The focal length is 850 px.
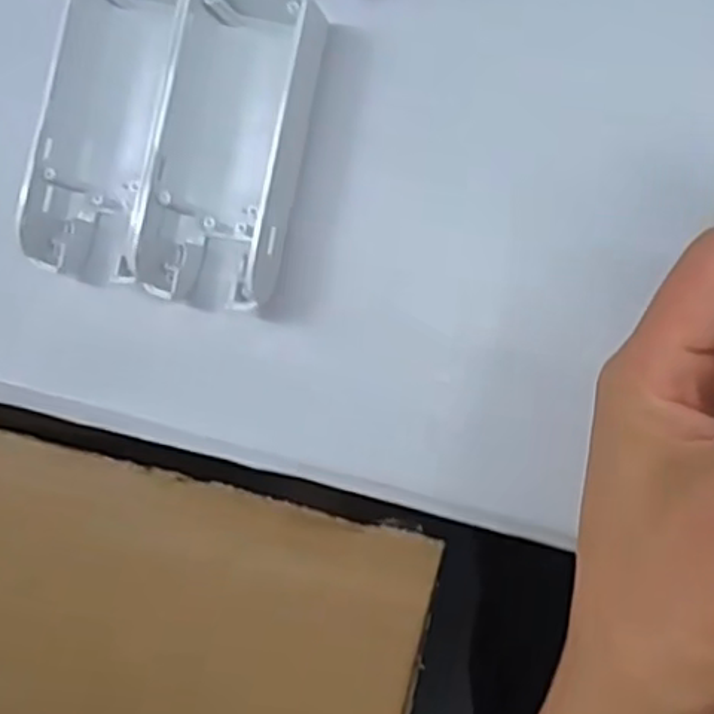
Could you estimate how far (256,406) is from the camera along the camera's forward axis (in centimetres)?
31.2

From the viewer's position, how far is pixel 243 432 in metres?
0.31

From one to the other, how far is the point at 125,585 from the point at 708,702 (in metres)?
0.21

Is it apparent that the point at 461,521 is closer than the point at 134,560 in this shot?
Yes

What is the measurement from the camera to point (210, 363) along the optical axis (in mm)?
317

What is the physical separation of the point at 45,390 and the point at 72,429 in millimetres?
17

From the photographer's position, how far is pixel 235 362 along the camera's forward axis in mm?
316

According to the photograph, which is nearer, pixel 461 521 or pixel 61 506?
pixel 461 521

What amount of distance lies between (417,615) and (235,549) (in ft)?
0.23

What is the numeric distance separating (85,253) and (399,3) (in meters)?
0.15

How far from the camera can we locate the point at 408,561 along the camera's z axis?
300 millimetres

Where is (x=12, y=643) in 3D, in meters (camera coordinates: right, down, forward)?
(-0.117, 0.098, 0.327)

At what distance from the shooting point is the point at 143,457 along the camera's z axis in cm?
32.0

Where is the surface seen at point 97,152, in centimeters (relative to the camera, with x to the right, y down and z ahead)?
(-9.4, -7.6, 32.8)

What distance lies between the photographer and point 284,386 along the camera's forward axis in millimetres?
310

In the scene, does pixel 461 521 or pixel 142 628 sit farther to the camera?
pixel 142 628

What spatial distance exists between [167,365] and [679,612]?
20.2 centimetres

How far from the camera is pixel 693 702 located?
0.621ft

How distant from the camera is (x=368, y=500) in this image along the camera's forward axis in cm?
30.6

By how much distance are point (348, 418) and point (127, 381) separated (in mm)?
81

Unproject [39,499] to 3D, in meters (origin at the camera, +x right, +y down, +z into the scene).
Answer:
(-0.109, 0.048, 0.323)
